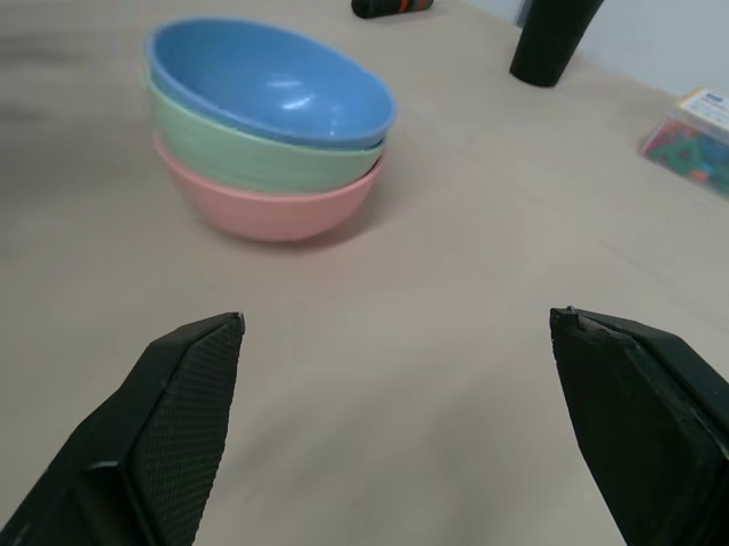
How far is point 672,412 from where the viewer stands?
0.061m

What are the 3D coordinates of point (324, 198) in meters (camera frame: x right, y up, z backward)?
(-0.019, 0.040, -0.243)

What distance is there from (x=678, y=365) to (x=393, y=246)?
0.242 m

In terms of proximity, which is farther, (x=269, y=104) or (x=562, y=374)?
(x=269, y=104)

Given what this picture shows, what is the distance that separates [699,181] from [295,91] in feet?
1.388

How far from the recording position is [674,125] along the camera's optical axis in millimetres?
440

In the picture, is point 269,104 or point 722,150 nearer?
point 269,104

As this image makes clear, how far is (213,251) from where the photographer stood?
27.3cm

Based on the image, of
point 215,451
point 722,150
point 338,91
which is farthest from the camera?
point 722,150

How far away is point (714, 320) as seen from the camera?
0.317 m

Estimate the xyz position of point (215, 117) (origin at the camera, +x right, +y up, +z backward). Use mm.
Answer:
(-66, 72, -207)

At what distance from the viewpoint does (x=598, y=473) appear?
79mm

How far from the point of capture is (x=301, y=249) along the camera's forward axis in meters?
0.287

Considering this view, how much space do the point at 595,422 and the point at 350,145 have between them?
0.181 meters

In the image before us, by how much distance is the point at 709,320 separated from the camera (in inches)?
12.43

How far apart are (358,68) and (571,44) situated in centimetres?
34.8

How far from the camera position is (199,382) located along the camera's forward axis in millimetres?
76

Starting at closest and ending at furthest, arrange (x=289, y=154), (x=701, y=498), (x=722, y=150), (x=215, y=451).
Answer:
(x=701, y=498) → (x=215, y=451) → (x=289, y=154) → (x=722, y=150)

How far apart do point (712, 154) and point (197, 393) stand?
53.3 cm

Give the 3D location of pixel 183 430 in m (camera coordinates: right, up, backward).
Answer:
(-0.027, -0.024, -0.069)

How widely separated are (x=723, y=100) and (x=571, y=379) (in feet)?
1.755

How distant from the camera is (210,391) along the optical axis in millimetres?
81

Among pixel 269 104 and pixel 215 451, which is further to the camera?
pixel 269 104
